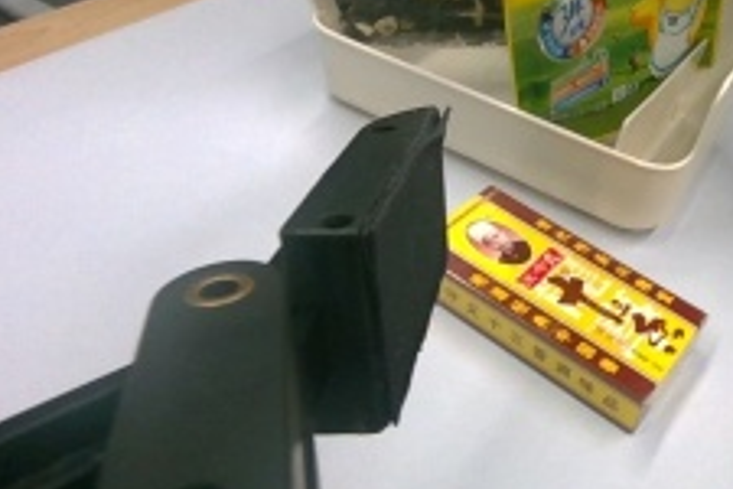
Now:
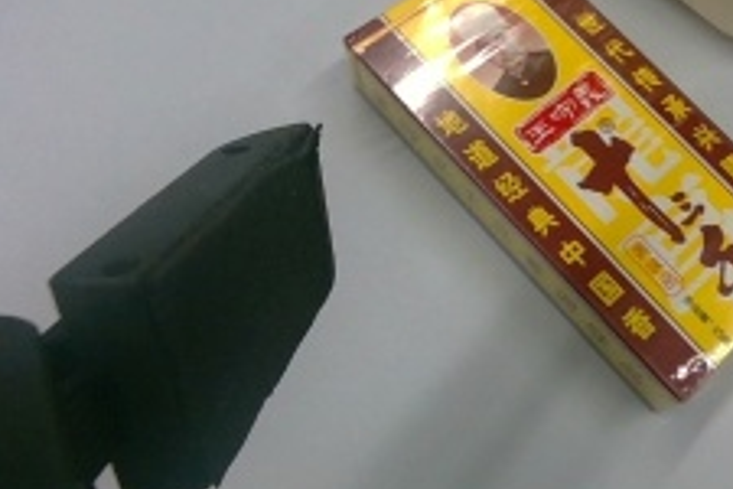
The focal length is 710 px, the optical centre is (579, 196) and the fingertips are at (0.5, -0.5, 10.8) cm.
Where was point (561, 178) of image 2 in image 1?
[547, 300]
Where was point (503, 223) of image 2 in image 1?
[517, 330]
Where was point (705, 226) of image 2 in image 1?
[633, 314]
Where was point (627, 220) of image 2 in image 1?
[588, 316]
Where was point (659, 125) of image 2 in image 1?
[595, 268]
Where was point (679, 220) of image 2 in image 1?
[617, 313]
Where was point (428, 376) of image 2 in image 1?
[485, 432]
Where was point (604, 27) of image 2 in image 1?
[552, 226]
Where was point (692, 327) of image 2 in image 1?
[639, 364]
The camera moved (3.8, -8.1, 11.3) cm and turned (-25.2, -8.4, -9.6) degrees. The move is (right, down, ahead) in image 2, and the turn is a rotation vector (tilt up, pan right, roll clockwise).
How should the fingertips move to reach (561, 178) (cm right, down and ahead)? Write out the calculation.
Match in image 1: (547, 300)
Lens distortion: small
With the camera's turn undone = (547, 300) rotated by (25.2, 8.4, 9.6) degrees = (663, -17)
Parallax in y = -17 − 178 = -195 px
Pixels from centre = -17 − 196 = -213 px
Depth = (focal length × move down − pixels from centre × move ahead) / parallax = (710 × (-8.1) − (-213) × 11.3) / (-195) = (-5751 − (-2406.9)) / (-195) = -3344.1 / (-195) = 17.1 cm
Right of the camera = (x − centre x) × depth / focal length = (561 − 579) × 17.1 / 710 = -0.4 cm
Down from the camera = (y − centre y) × depth / focal length = (178 − 196) × 17.1 / 710 = -0.4 cm
From the fingertips = (right, down, depth) − fingertips = (-0.4, -0.4, 17.1) − (0.5, -0.5, 10.8) = (-0.9, 0.1, 6.3) cm
Between the fingers? no
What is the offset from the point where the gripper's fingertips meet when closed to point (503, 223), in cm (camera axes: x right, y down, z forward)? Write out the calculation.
Match in image 1: (517, 330)
Lens distortion: small
With the camera's turn undone = (517, 330) rotated by (25.2, 8.4, 9.6) degrees = (627, 10)
Parallax in y = 10 − 223 = -213 px
Pixels from centre = 10 − 196 = -186 px
Depth = (focal length × move down − pixels from centre × move ahead) / parallax = (710 × (-8.1) − (-186) × 11.3) / (-213) = (-5751 − (-2101.8)) / (-213) = -3649.2 / (-213) = 17.1 cm
Right of the camera = (x − centre x) × depth / focal length = (503 − 579) × 17.1 / 710 = -1.8 cm
Down from the camera = (y − centre y) × depth / focal length = (223 − 196) × 17.1 / 710 = 0.7 cm
From the fingertips = (right, down, depth) − fingertips = (-1.8, 0.7, 17.1) − (0.5, -0.5, 10.8) = (-2.3, 1.2, 6.3) cm
Between the fingers? no
